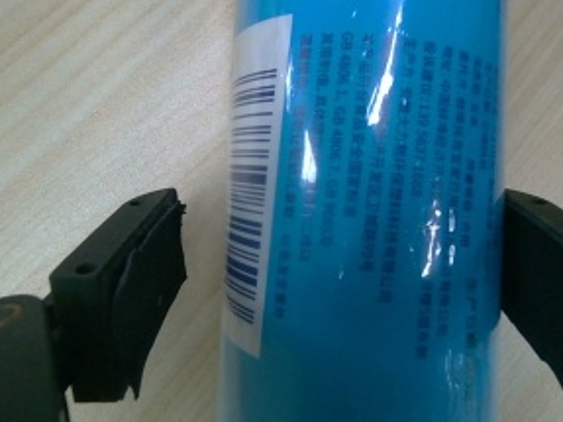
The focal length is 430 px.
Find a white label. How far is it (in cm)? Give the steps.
Pixel: (263, 42)
Edges: (235, 344), (265, 20)
Apparent size = √((265 - 235)² + (344 - 20)²) = 325 px
Real size ≈ 5.2 cm
Distance = focal length × real size / apparent size = 430 × 5.2 / 325 = 6.9 cm
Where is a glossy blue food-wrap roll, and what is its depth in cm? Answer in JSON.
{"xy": [363, 240], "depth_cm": 6.0}
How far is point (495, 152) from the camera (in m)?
0.067
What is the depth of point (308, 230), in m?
0.061
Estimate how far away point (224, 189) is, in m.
0.124
